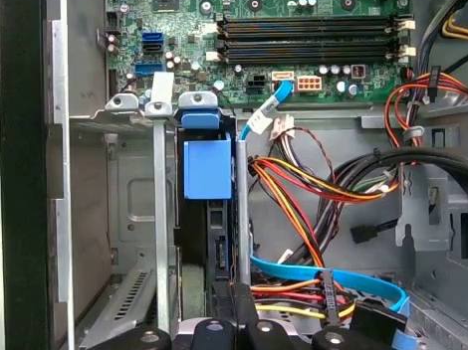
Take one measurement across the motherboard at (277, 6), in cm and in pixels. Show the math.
True size ≈ 24.6 cm
Endpoints: (107, 6), (410, 6)
Apparent size = 410 - 107 = 303 px
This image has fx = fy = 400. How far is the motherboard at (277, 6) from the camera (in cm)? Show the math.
Depth = focal length × true size / apparent size = 400 × 24.6 / 303 = 32.5 cm
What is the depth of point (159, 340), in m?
0.10
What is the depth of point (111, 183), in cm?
33.3
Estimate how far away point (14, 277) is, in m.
0.16
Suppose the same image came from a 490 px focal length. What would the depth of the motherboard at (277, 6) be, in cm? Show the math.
Depth = focal length × true size / apparent size = 490 × 24.6 / 303 = 39.8 cm
